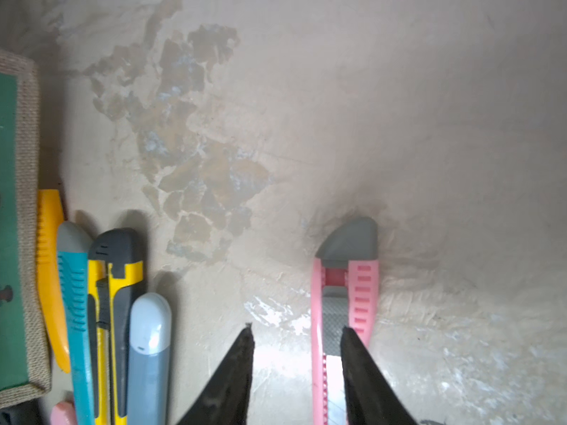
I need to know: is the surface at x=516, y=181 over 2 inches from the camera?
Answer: Yes
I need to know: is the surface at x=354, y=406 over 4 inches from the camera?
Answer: No
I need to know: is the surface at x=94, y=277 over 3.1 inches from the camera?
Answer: Yes
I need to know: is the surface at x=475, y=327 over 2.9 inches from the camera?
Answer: Yes
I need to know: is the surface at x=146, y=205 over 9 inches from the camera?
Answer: No
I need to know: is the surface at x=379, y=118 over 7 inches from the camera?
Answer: No
